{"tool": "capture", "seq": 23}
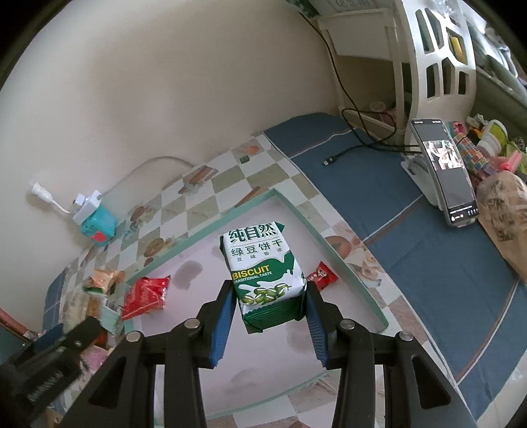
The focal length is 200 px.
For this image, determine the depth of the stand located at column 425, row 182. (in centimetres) 23.8
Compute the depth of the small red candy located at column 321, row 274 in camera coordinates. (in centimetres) 20.5
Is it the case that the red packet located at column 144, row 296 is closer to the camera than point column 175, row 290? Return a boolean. true
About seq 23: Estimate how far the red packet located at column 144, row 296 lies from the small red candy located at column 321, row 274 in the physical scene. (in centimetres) 22.3
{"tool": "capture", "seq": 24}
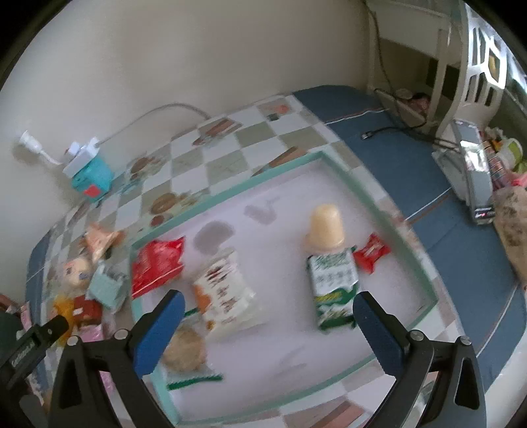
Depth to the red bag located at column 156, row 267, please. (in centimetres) 18.7
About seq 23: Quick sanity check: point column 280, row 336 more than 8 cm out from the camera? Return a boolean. true
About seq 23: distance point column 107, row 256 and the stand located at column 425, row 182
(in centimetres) 68.6
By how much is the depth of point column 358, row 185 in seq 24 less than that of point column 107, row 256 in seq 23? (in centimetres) 18.0
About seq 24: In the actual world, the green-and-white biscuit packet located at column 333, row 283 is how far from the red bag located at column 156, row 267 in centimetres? 17.5
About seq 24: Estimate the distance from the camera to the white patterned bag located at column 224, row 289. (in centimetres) 18.9
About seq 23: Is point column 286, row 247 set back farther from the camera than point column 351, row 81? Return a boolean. false
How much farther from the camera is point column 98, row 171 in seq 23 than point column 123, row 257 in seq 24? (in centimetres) 10.3
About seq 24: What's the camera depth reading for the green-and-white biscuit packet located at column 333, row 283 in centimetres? 16.9
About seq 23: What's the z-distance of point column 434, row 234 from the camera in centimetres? 19.7
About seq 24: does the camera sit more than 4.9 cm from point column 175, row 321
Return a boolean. true
